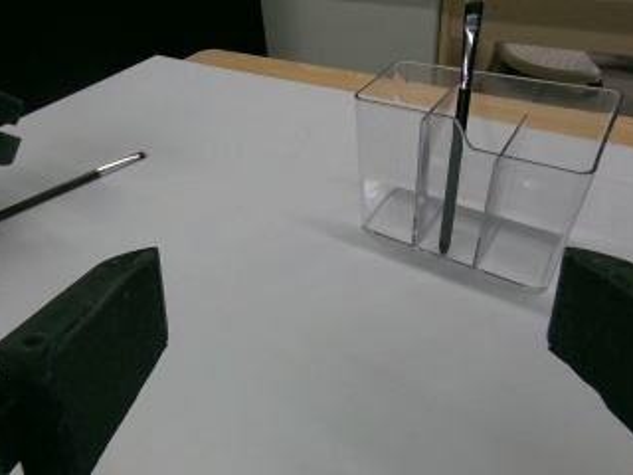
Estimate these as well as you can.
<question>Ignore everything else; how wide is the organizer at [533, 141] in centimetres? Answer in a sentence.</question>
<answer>Edge to edge, the organizer at [533, 141] spans 12.5 cm.</answer>
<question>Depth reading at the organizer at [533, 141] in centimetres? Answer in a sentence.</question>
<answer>The depth of the organizer at [533, 141] is 26.1 cm.</answer>
